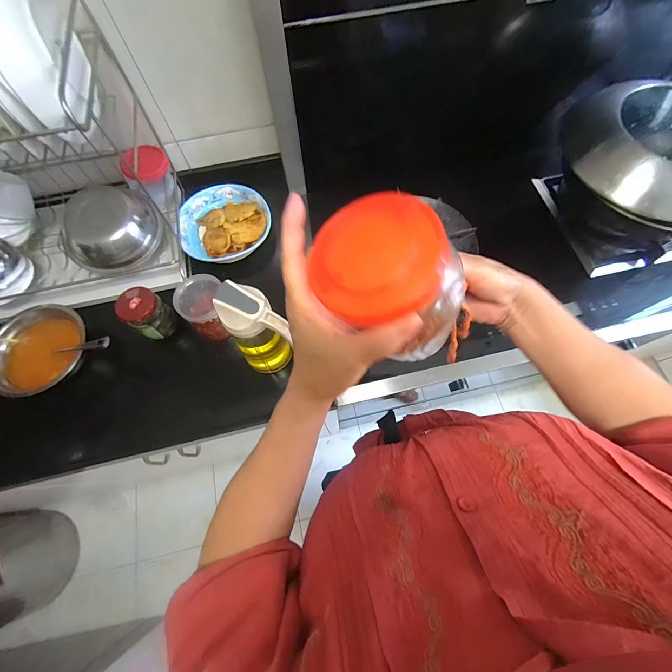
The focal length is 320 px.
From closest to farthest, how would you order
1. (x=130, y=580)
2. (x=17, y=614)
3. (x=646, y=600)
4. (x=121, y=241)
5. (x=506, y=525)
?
(x=646, y=600)
(x=506, y=525)
(x=121, y=241)
(x=17, y=614)
(x=130, y=580)

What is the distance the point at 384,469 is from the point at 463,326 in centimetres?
17.2

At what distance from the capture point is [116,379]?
684 millimetres

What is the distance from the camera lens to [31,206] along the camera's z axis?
2.078 feet

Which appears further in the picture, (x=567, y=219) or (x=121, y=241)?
(x=567, y=219)

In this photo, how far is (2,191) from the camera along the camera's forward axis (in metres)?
0.591

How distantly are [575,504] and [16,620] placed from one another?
1613 millimetres

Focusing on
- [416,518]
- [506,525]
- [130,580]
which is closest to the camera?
[506,525]

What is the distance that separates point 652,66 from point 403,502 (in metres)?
1.137

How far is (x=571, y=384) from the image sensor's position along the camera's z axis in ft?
1.103

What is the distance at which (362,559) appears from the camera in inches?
9.40

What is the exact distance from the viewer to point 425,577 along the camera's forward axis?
217mm

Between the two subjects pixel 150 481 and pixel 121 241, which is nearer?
pixel 121 241

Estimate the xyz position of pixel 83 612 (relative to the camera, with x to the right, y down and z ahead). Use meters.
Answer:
(-0.874, 0.958, 1.114)

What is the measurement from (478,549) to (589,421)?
21.9 cm

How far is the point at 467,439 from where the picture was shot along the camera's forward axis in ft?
0.971

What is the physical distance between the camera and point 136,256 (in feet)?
2.074

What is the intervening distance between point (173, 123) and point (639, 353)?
1684 millimetres

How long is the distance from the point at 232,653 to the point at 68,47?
26.87 inches

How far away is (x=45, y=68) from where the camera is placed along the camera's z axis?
0.383 metres

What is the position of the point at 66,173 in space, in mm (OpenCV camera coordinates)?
(-556, -336, 665)

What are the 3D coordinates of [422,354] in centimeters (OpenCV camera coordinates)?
(8.7, 1.9, 32.1)

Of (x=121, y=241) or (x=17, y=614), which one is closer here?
(x=121, y=241)
